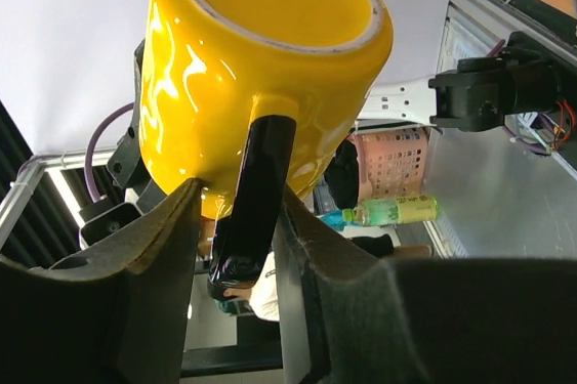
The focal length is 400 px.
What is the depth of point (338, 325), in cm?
4.9
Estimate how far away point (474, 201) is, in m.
0.743
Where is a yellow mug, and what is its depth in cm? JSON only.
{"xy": [269, 41], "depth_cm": 10.8}
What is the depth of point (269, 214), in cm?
11.4
